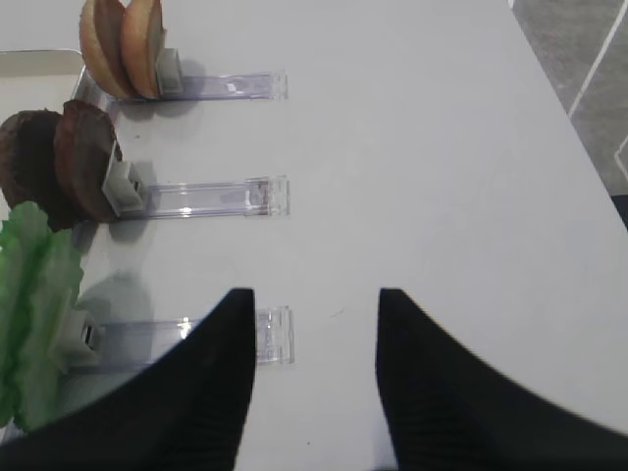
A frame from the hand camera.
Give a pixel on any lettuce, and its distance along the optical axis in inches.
(34, 314), 9.1 in
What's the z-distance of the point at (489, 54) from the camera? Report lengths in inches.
20.2
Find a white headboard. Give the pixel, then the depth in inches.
Not visible
